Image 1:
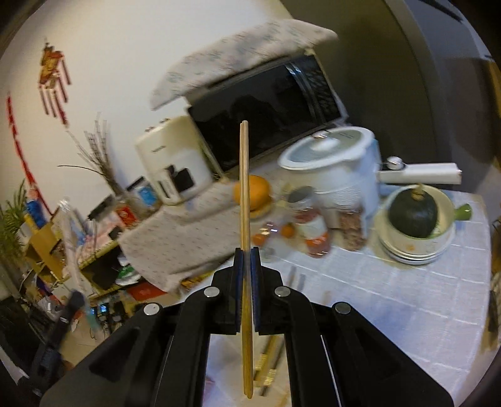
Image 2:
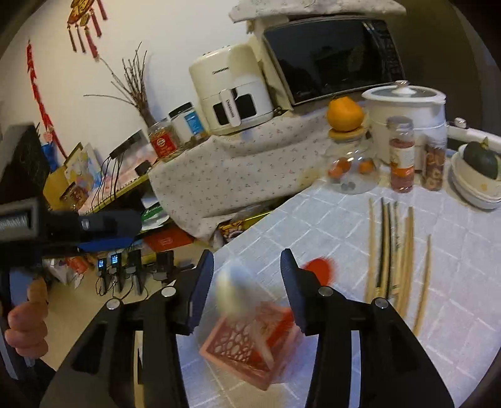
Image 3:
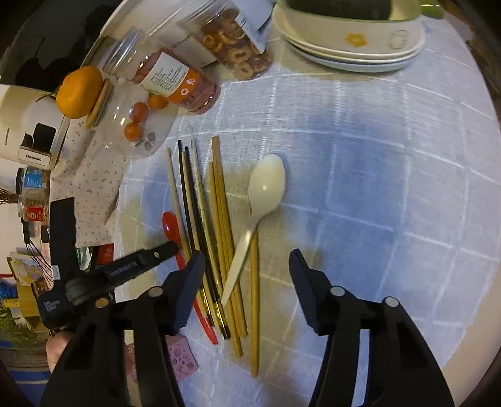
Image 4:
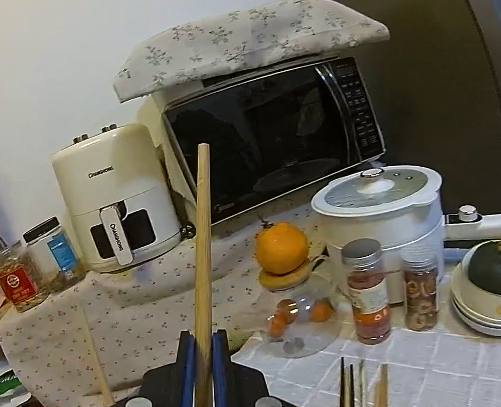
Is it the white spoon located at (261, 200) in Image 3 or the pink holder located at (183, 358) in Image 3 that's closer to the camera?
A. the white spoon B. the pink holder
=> A
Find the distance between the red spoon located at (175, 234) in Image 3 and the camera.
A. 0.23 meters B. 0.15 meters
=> A
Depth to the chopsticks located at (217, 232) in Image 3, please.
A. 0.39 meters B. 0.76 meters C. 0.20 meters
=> C
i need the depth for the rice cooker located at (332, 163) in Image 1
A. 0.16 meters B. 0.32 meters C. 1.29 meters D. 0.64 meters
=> B
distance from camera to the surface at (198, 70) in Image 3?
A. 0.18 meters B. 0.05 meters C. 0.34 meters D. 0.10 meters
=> A
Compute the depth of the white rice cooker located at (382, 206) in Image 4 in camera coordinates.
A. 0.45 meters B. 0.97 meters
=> A
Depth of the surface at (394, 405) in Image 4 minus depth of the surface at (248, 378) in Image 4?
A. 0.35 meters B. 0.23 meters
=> B
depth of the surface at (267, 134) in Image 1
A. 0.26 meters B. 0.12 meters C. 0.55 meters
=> C
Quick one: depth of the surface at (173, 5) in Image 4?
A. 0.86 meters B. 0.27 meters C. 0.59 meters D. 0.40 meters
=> A
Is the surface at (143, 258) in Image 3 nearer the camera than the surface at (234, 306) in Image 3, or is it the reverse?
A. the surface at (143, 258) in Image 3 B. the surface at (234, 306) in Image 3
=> A
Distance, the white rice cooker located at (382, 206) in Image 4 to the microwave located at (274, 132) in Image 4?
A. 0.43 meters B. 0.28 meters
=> B
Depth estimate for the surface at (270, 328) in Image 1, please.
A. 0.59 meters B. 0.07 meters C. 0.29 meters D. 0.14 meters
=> B
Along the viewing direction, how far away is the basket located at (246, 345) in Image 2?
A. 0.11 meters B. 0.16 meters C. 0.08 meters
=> B
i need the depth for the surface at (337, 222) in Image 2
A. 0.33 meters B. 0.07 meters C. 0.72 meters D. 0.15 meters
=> A
